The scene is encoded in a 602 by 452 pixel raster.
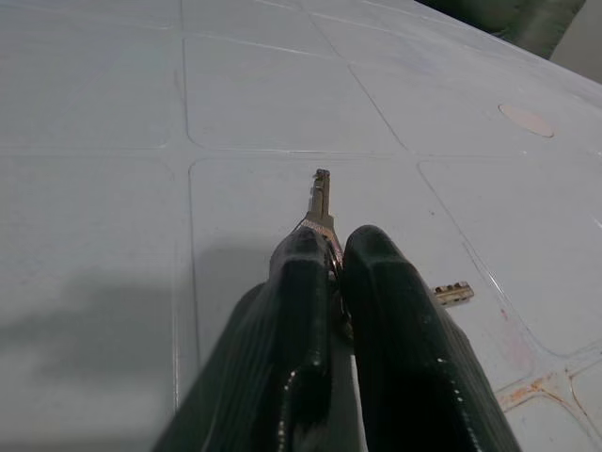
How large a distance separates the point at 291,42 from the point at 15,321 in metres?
0.240

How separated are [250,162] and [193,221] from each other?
0.131 feet

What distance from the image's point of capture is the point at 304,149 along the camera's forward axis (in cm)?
16.5

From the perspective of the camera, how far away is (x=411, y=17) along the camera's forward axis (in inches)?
19.40

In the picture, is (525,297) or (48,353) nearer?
(48,353)

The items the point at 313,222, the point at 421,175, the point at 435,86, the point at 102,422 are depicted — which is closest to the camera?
the point at 102,422

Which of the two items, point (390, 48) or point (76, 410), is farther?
point (390, 48)

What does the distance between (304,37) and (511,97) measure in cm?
20.2

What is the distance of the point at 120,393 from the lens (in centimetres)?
7.8

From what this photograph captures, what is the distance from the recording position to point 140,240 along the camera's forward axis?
0.347 feet

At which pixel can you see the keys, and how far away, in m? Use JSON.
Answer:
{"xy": [323, 201], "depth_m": 0.141}

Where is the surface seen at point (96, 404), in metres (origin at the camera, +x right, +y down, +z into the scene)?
(-0.040, 0.035, 0.075)

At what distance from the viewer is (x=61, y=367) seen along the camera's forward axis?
0.256ft

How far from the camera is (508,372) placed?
0.111 meters

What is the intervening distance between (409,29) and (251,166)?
1.233 ft

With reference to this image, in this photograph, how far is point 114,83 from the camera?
158mm

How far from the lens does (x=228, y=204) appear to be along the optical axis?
126 mm

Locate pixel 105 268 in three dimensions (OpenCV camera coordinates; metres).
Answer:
(-0.049, 0.011, 0.097)
